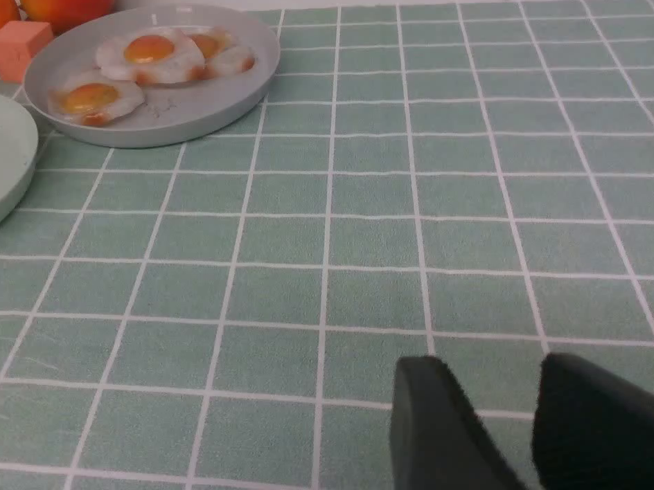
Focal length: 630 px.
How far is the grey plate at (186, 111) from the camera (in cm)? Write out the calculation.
Actual span ≈ 18.3 cm
Edge pixels: (27, 97), (279, 55)
Span in the image = √((279 − 27)² + (97 − 55)²) = 255 px
Depth = focal length × actual span / span in the image = 630 × 18.3 / 255 = 45.2 cm
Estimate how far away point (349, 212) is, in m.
0.35
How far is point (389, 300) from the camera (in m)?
0.30
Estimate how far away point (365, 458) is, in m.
0.24
